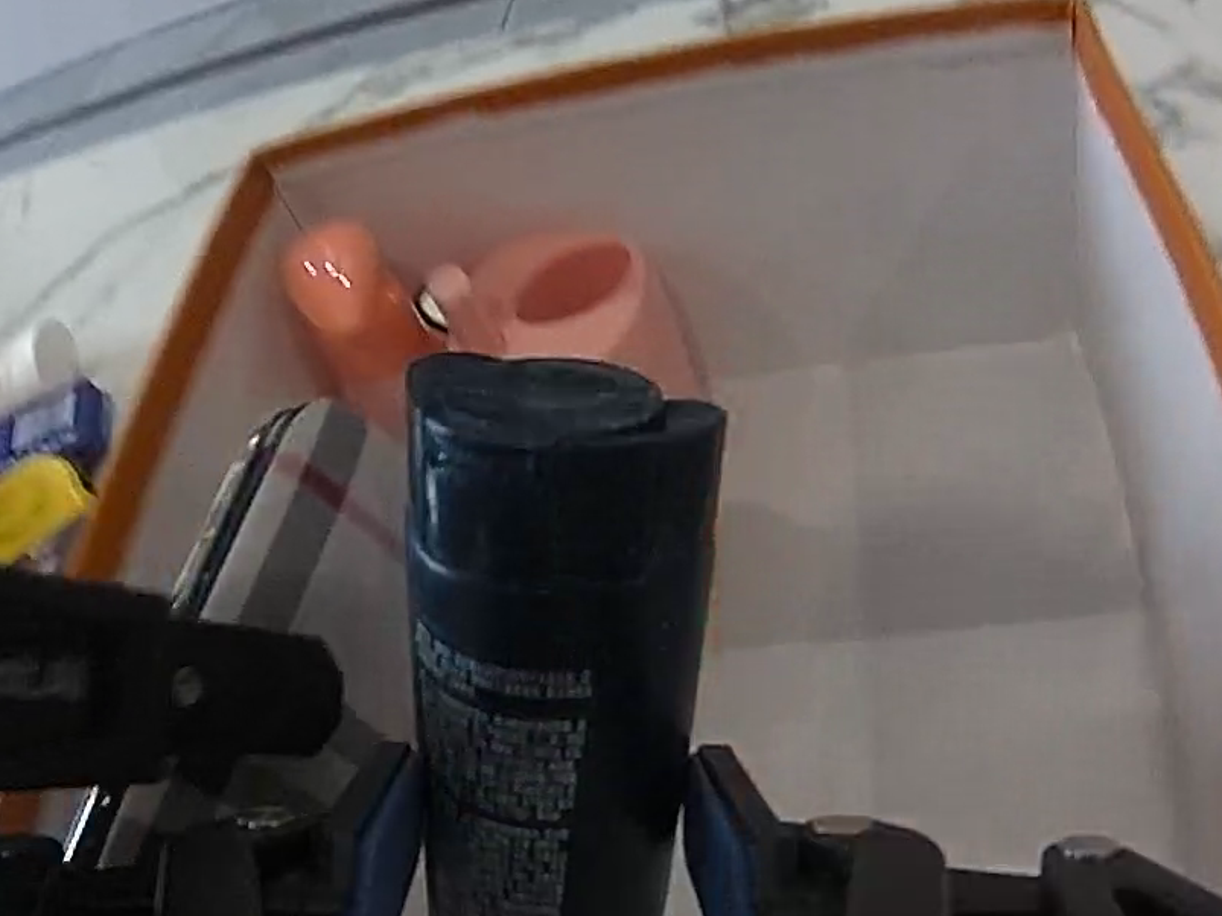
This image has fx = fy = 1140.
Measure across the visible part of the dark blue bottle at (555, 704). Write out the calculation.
Physical span ≈ 2.9 cm
Edges: (414, 704), (694, 704)
Apparent span = 694 - 414 = 280 px
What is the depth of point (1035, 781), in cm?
24.1
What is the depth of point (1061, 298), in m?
0.298
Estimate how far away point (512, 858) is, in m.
0.114
